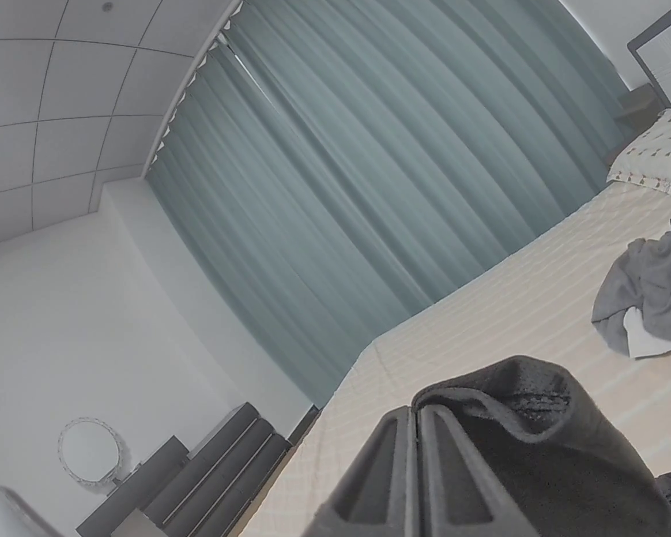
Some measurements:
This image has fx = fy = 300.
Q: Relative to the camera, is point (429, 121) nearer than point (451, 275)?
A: yes
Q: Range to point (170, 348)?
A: about 2.57m
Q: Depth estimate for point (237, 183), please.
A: about 2.29m
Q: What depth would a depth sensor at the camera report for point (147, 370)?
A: about 2.36m
